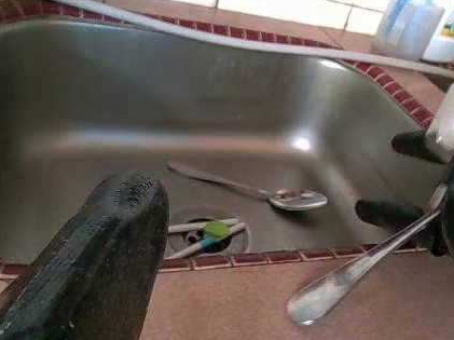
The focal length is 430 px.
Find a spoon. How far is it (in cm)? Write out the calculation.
Pixel: (294, 200)
Edges: (188, 176), (324, 206)
Span in the image = sqrt((324 - 188)^2 + (206 - 176)^2) = 139 px
Actual span: about 15.9 cm
Distance = focal length * actual span / span in the image = 430 * 15.9 / 139 = 49.2 cm
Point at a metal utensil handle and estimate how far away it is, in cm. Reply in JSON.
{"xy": [310, 304], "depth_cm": 20.0}
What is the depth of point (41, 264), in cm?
6.4
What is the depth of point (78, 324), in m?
0.060
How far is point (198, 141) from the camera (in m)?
0.520
